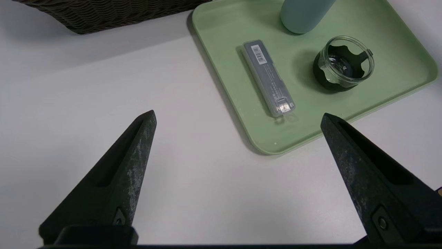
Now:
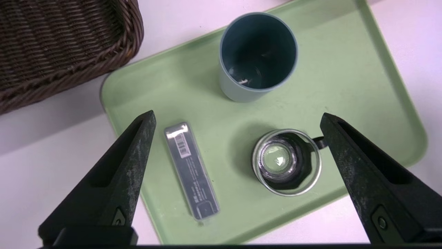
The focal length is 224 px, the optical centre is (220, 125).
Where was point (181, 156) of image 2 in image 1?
[259, 63]
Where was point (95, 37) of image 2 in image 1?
out of view
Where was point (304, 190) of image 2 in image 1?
[365, 78]
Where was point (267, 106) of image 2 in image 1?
[316, 40]
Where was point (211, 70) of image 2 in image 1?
[271, 13]
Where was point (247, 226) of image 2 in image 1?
[316, 126]
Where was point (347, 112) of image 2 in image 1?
[375, 48]
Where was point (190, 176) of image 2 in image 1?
[268, 78]
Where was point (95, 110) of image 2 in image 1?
[182, 33]
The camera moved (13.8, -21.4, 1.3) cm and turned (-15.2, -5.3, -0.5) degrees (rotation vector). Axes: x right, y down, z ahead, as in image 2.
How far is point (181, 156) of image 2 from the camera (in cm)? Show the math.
Match in image 1: (259, 63)
Lens distortion: small
With the camera's turn undone = (259, 63) rotated by (15.2, 5.3, 0.5) degrees = (288, -10)
Parallax in y = -10 − 156 = -166 px
Pixels from centre = -10 − 125 = -135 px
Depth = (focal length × move down − pixels from centre × move ahead) ÷ parallax = (224 × (-21.4) − (-135) × 1.3) ÷ (-166) = (-4793.6 − (-175.5)) ÷ (-166) = -4618.1 ÷ (-166) = 27.8 cm
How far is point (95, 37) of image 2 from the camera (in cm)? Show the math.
Match in image 1: out of view, so can't triangulate
Estimated depth ≈ 28.9 cm
